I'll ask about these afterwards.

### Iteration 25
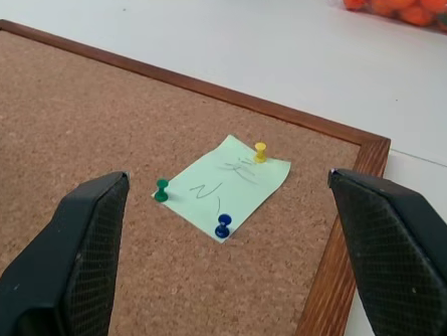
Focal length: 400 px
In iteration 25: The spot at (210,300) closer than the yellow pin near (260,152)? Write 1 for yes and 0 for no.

1


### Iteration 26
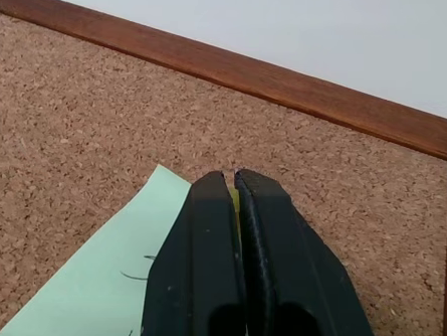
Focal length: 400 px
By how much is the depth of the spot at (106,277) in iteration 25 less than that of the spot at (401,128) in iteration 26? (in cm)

5.6 centimeters


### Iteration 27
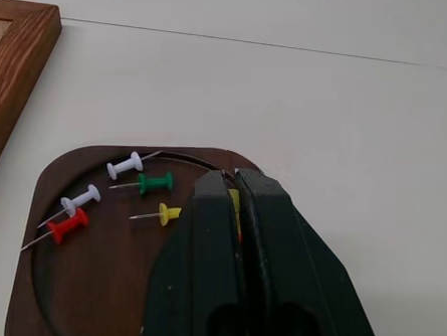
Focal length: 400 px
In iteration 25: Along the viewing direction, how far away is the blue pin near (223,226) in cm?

20.4 centimeters

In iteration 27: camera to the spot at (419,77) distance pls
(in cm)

24.8 centimeters

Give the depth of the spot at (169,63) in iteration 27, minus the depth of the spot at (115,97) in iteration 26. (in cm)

7.7 centimeters

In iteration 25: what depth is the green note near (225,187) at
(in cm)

23.1 centimeters

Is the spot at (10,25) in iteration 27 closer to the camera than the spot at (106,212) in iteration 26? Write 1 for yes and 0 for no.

0

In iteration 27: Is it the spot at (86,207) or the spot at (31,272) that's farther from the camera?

The spot at (86,207)

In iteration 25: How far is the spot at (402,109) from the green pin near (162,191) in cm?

23.6 centimeters

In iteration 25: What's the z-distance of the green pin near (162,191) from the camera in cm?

21.7 centimeters

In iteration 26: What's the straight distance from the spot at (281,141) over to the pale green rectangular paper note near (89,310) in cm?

7.6 centimeters

